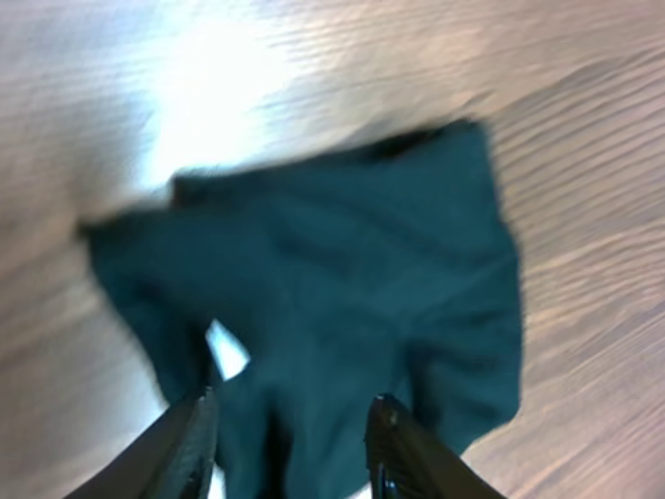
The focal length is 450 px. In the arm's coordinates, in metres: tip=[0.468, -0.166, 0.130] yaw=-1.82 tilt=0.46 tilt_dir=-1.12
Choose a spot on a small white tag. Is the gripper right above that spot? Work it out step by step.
Small white tag: pixel (227, 348)
Spot straight below the gripper: (197, 277)
Offset right in the image ≈ 0.014 m
Offset up in the image ≈ -0.039 m
Image right, in the arm's axes = (cos(yaw), sin(yaw)) = (cos(-1.82), sin(-1.82)) = (-0.247, -0.969)
Image up, in the arm's axes = (-sin(yaw), cos(yaw)) = (0.969, -0.247)
Move = offset right × image right + offset up × image up = 0.014 × (-0.247, -0.969) + (-0.039) × (0.969, -0.247) = (-0.041, -0.004) m
Goal = tip + move = (0.468, -0.166) + (-0.041, -0.004) = (0.427, -0.170) m
Distance to move = √((-0.041)² + (-0.004)²) = 0.041 m
Lined up (within 0.02 m)? 0.041 ≥ 0.02, so no
